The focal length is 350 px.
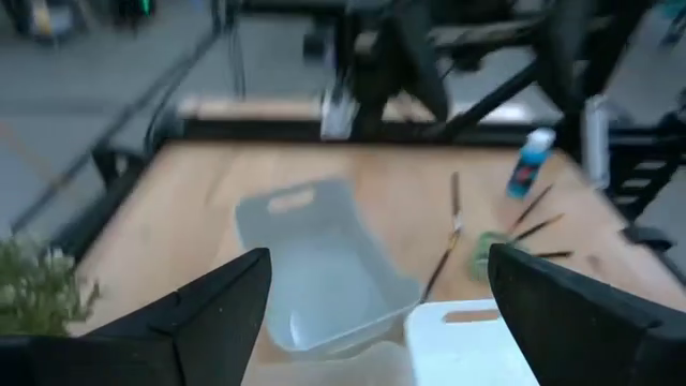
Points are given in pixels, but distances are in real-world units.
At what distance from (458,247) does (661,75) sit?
3744mm

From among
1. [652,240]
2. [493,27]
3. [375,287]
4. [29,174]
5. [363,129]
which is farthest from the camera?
[29,174]

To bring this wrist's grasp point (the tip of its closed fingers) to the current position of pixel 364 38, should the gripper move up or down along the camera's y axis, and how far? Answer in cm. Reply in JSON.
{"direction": "up", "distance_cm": 13.1}

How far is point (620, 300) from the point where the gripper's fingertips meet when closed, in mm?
61

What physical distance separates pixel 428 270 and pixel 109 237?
41.6 centimetres

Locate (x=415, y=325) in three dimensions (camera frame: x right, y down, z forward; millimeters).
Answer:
(56, 104, 279)

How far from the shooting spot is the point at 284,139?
2.071ft

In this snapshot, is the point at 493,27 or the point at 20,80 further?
the point at 20,80

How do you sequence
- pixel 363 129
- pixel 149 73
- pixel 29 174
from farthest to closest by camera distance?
pixel 149 73 > pixel 29 174 > pixel 363 129

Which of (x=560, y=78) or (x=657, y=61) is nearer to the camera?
(x=560, y=78)

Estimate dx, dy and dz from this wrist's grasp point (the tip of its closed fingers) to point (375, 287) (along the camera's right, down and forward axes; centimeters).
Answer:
(2.4, 8.6, 29.2)

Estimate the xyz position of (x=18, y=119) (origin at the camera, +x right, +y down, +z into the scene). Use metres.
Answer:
(-2.466, -0.584, 2.591)

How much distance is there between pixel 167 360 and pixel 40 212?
7.791ft

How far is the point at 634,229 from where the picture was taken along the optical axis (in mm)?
475

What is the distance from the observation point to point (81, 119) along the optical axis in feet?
8.545

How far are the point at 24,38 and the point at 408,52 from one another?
549.0 centimetres

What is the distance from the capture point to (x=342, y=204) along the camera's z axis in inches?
17.22

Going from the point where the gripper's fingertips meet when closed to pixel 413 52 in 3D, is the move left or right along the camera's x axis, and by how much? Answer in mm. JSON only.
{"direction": "right", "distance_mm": 33}

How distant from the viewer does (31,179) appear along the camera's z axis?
205.0 cm

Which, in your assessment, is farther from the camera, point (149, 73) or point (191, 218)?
point (149, 73)

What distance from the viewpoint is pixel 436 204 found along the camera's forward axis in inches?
20.43

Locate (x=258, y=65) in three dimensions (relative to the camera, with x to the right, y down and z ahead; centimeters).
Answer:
(-81.7, -123.1, 324.8)

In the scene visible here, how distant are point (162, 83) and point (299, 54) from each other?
4.321 ft

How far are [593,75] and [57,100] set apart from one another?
12.019 ft

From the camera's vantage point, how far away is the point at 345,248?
44.7 centimetres

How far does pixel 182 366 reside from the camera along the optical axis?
0.198 feet

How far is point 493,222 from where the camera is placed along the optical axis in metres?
0.490
